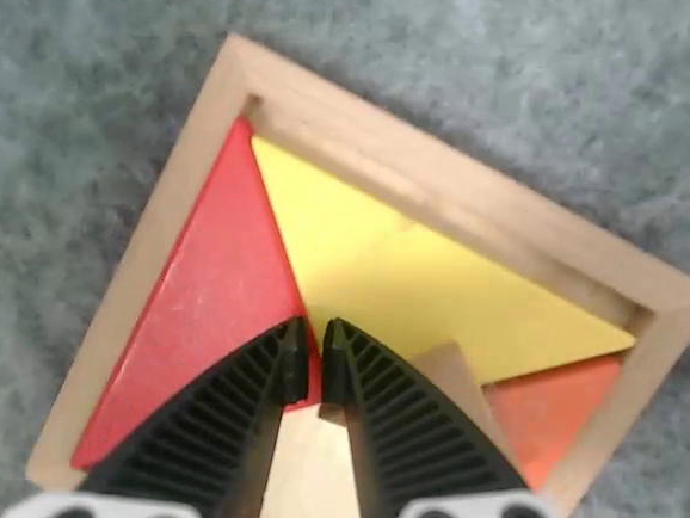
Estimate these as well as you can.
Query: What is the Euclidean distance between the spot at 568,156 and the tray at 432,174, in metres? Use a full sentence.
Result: The vector from the spot at 568,156 to the tray at 432,174 has a length of 0.032 m.
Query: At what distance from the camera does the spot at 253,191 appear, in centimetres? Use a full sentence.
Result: In camera coordinates, the spot at 253,191 has a depth of 12.2 cm.
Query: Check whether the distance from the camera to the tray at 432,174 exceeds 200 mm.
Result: No
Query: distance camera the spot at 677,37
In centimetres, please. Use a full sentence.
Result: From where the picture was taken, the spot at 677,37 is about 11.5 cm away.
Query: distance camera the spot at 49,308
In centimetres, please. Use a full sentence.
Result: Looking through the camera, the spot at 49,308 is about 13.7 cm away.
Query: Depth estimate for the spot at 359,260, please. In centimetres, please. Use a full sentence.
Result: The distance between the lens and the spot at 359,260 is 12.4 cm.
